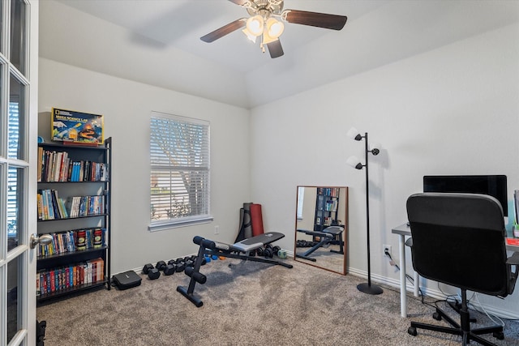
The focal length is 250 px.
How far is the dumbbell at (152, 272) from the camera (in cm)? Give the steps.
Opposite edges: (143, 265), (158, 278)
Physical span ~ 22.6 cm
Span in pixels = sqrt((158 - 143)**2 + (278 - 265)**2) = 20 px
Depth = focal length * physical span / span in pixels = 250 * 22.6 / 20 = 282.5 cm
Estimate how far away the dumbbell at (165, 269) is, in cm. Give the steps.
Opposite edges: (155, 267), (175, 267)
Physical span ~ 24.4 cm
Span in pixels = 175 - 155 = 20 px
Depth = focal length * physical span / span in pixels = 250 * 24.4 / 20 = 305.0 cm
